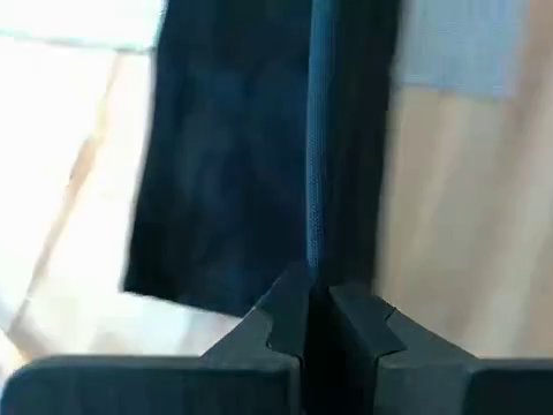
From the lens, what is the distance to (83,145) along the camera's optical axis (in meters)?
0.20

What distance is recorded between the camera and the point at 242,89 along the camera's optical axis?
186 mm

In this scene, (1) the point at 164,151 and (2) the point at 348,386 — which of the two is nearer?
(2) the point at 348,386

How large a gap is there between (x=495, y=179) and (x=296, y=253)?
3.86 inches

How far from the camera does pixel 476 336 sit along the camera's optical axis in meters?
0.17

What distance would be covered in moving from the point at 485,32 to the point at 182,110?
15.2 centimetres

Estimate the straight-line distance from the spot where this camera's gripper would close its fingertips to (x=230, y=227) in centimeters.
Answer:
8.0

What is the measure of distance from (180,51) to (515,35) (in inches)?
6.45

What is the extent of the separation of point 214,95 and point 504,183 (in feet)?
0.47

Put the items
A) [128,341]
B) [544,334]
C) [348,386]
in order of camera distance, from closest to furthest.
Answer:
[348,386] < [544,334] < [128,341]

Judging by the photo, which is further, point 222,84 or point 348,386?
point 222,84

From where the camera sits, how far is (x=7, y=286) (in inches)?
7.74

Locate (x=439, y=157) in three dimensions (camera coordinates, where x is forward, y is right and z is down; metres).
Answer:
(0.176, 0.077, -0.024)

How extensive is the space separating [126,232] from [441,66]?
0.18 m

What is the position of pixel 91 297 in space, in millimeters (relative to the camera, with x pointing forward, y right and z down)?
(191, -96, 47)

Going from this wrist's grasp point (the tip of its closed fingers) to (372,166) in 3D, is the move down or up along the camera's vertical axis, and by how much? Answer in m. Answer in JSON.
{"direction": "up", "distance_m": 0.039}

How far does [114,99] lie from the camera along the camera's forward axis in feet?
0.65

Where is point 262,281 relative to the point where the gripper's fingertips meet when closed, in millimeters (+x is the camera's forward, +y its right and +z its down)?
(69, -17, 15)

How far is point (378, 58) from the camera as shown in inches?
6.77

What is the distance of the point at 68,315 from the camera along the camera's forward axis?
191 millimetres

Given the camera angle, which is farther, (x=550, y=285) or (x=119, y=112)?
(x=119, y=112)

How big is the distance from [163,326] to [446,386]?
16.9 cm

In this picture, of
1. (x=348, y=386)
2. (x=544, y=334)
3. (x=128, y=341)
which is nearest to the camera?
(x=348, y=386)

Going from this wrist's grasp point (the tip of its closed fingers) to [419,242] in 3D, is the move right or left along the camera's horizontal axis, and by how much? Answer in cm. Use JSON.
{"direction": "right", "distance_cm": 5.7}

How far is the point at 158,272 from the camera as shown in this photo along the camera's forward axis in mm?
186

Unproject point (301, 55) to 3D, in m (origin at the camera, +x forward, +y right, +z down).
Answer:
(0.182, 0.012, -0.074)

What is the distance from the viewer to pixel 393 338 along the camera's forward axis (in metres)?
0.06
